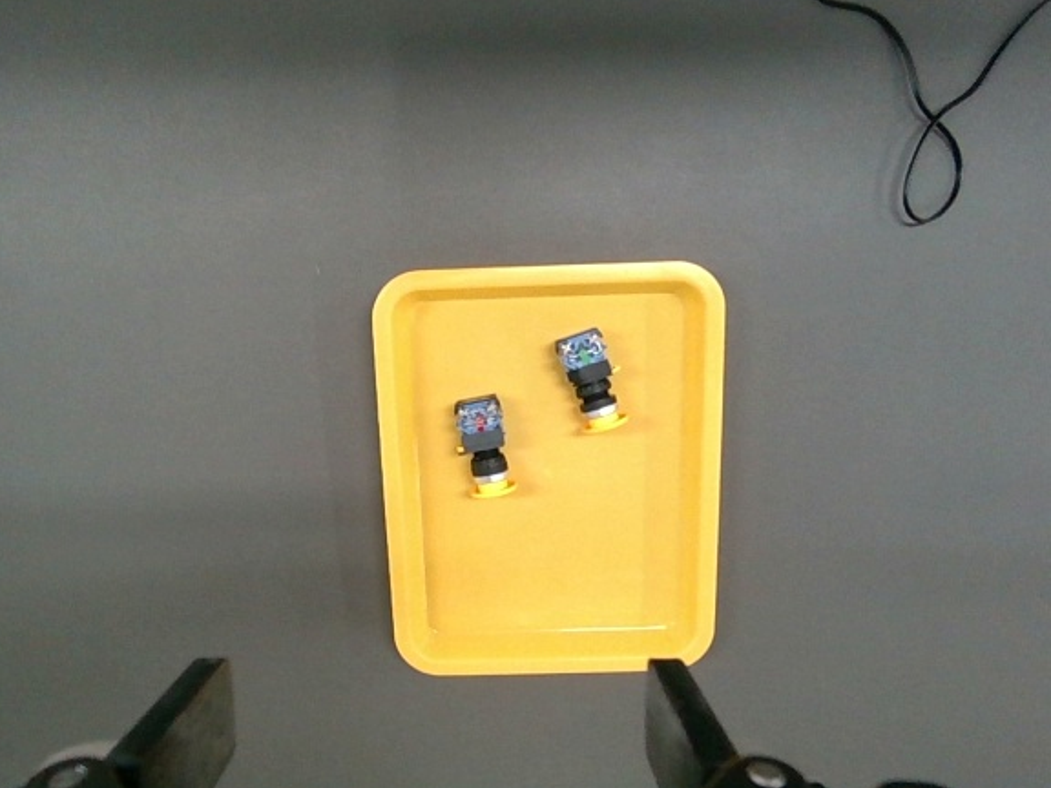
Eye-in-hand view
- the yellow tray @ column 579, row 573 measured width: 261 mm
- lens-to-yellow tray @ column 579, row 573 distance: 600 mm
